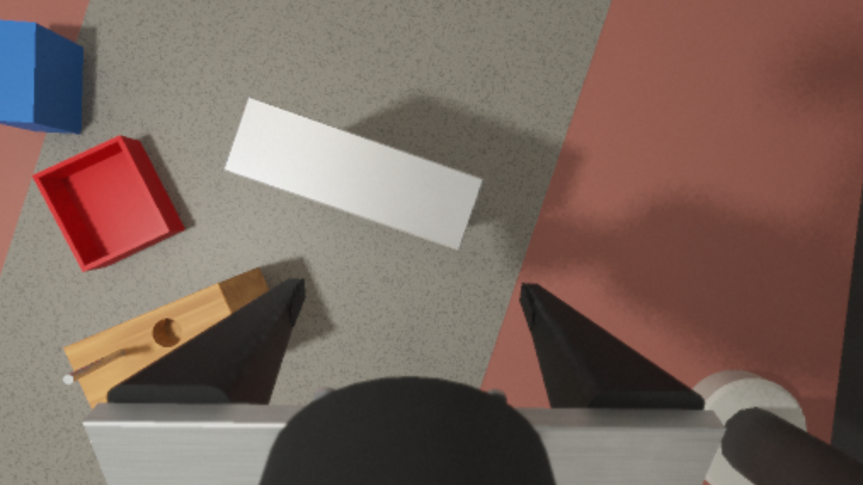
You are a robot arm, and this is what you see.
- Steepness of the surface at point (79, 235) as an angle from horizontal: 88 deg
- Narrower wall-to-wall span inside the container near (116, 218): 2 in
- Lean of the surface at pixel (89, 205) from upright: 90 deg
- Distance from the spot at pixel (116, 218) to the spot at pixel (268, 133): 8 in
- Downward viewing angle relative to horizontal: 84 deg
